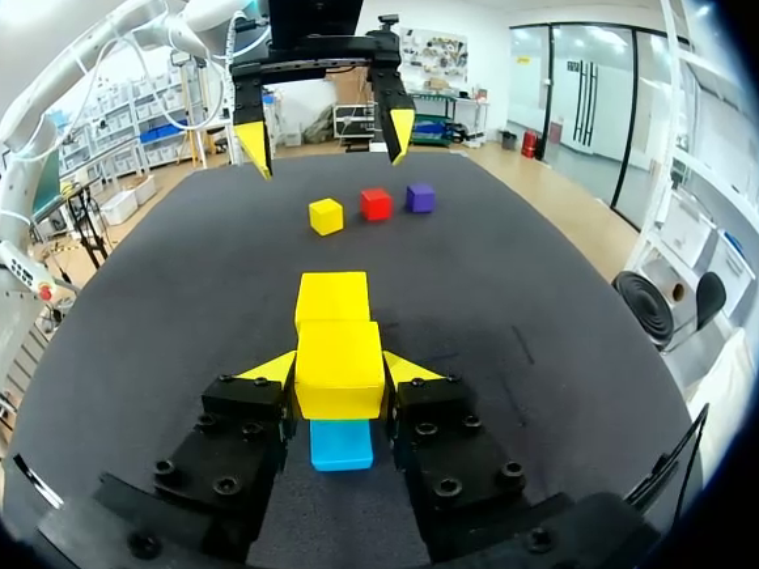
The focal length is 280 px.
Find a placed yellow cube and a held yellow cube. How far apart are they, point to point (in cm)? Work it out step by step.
Placed yellow cube: at (333, 300), depth ≈ 11.3 cm
Held yellow cube: at (338, 368), depth ≈ 8.4 cm
Difference in the image plane ≈ 1.8 cm
Depth difference = 11.3 - 8.4 = 2.9 cm
Total distance = √(difference in the image plane² + depth difference²) = √(1.8² + 2.9²) = 3.4 cm
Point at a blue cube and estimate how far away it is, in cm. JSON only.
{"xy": [343, 444], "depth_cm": 11.2}
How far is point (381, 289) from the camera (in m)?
0.248
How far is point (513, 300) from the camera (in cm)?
22.6
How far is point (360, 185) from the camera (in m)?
0.447
